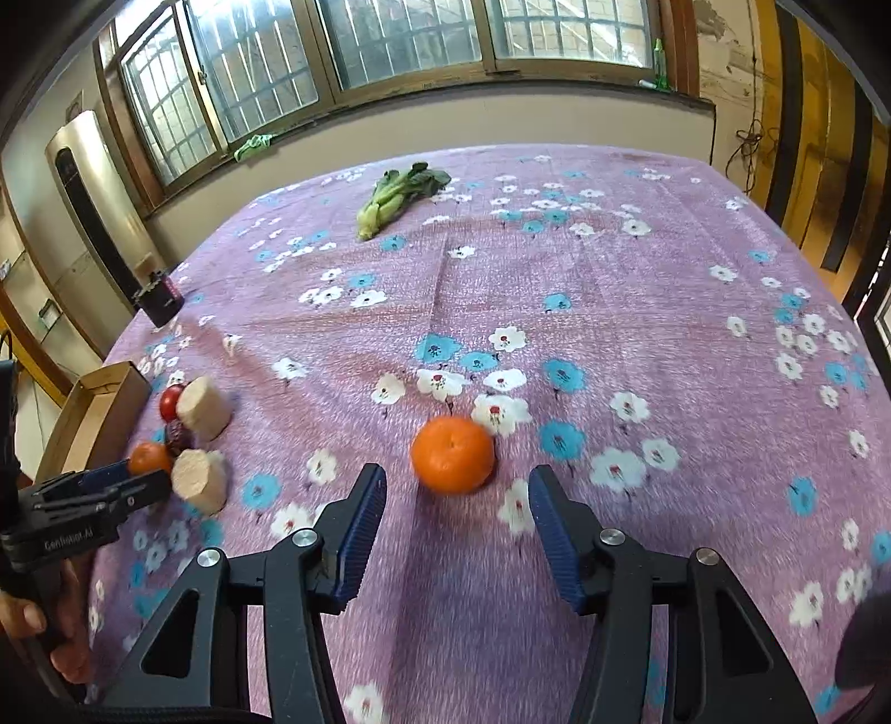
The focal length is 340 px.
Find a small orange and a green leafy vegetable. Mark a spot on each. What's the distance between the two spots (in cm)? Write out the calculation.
Small orange: pixel (453, 451), depth ~ 13.2 cm
Green leafy vegetable: pixel (397, 189), depth ~ 32.9 cm
Offset across the image ~ 24.7 cm
Depth offset = 32.9 - 13.2 = 19.7 cm
Distance = sqrt(offset across the image**2 + depth offset**2) = sqrt(24.7**2 + 19.7**2) = 31.6 cm
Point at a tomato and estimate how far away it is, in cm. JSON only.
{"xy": [168, 400], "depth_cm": 18.8}
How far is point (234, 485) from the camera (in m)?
0.16
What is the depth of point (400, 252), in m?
0.28
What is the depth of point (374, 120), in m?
0.93
